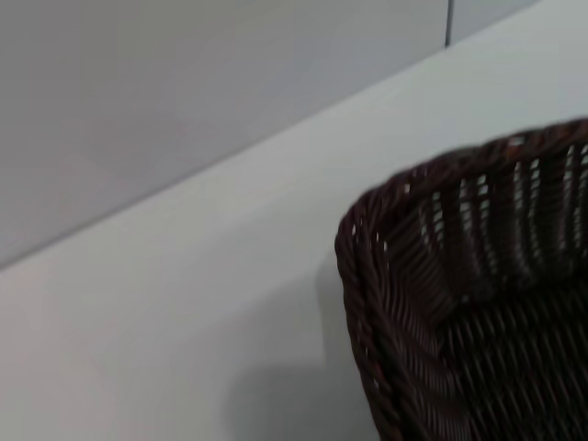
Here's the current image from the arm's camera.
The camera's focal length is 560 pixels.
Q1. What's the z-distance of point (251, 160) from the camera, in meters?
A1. About 0.468 meters from the camera.

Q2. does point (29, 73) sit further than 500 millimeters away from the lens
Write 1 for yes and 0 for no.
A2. 0

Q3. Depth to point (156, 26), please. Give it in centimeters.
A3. That's 32.9 centimeters.

